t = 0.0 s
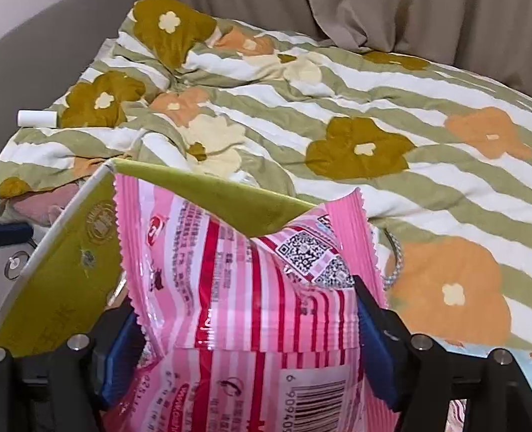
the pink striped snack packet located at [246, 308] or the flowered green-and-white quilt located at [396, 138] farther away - the flowered green-and-white quilt
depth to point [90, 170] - 0.663 m
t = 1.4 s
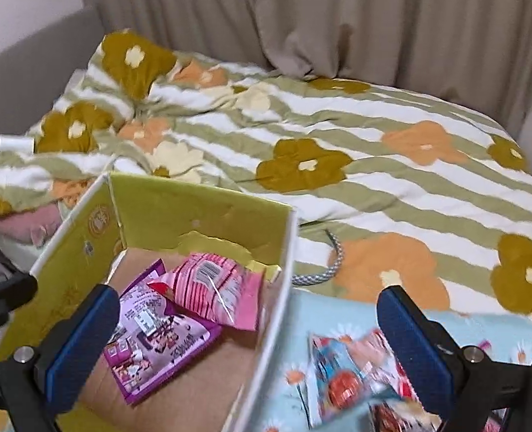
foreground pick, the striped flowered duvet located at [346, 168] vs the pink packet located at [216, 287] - the pink packet
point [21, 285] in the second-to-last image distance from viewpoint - 0.195 m
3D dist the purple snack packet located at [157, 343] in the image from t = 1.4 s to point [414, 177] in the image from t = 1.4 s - 0.757 m
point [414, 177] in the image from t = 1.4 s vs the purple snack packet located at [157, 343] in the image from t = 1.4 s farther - point [414, 177] in the image from t = 1.4 s
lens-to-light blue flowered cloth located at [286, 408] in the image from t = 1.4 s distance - 0.297 m
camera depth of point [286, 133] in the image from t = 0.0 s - 0.744 m
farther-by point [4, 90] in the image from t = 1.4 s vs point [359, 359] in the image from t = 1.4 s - 0.503 m
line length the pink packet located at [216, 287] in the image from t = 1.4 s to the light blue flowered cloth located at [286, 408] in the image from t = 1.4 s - 0.163 m
